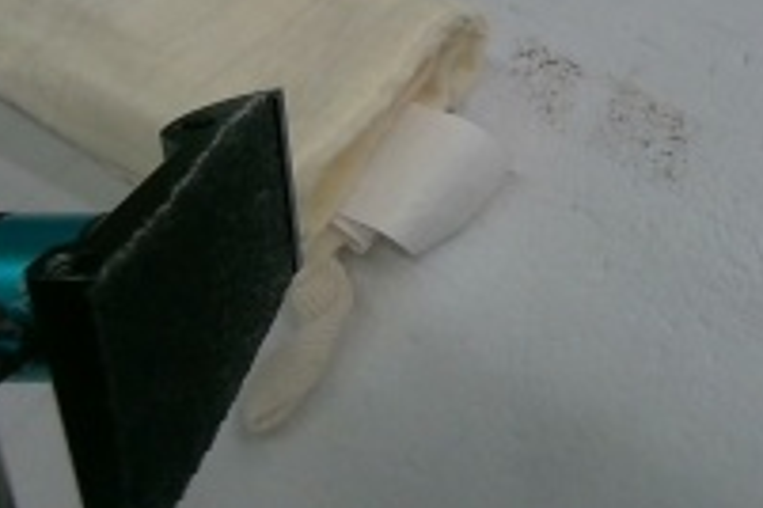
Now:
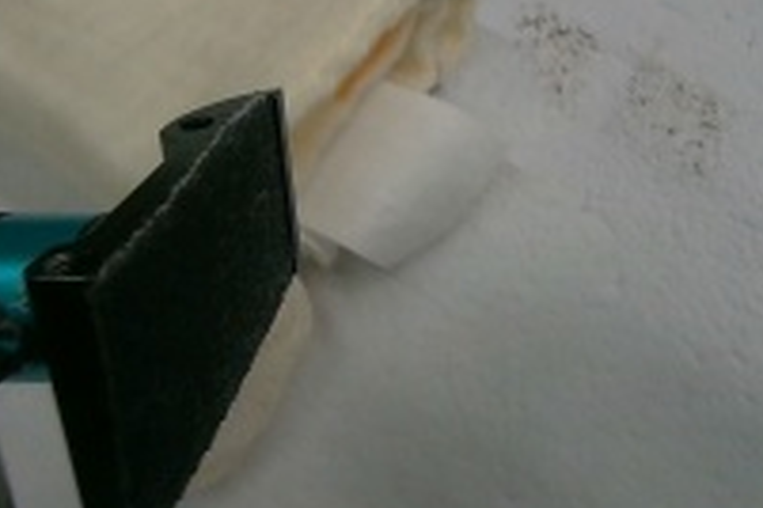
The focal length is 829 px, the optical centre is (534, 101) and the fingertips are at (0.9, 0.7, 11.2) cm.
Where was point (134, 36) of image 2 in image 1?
[215, 64]
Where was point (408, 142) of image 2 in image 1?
[434, 150]
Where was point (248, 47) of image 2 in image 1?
[313, 73]
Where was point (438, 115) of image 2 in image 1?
[457, 129]
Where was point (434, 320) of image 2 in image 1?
[450, 296]
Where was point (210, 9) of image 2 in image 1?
[276, 42]
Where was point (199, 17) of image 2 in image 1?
[268, 48]
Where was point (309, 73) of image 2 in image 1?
[368, 93]
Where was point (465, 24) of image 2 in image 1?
[476, 56]
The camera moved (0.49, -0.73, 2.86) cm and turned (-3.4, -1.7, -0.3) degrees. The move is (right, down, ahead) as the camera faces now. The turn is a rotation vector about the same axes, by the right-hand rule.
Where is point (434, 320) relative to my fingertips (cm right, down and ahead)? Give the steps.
In image 1: (450, 296)
Lens distortion: small
Without the rotation = (450, 296) rotated by (3.4, 1.7, 0.3) degrees = (475, 244)
Disparity in y = 244 − 320 = -76 px
Pixels from centre = 244 − 101 = 143 px
Depth = (focal length × move down − pixels from centre × move ahead) ÷ disparity = (829 × (-0.73) − 143 × 2.86) ÷ (-76) = (-605.17 − 408.98) ÷ (-76) = -1014.15 ÷ (-76) = 13.3 cm
Right of the camera = (x − centre x) × depth ÷ focal length = (434 − 534) × 13.3 ÷ 829 = -1.6 cm
Down from the camera = (y − centre y) × depth ÷ focal length = (320 − 101) × 13.3 ÷ 829 = 3.5 cm
Offset = (right, down, depth) − fingertips = (-1.6, 3.5, 13.3) − (0.9, 0.7, 11.2) = (-2.5, 2.8, 2.1) cm
Would the fingertips close on that exact spot? no
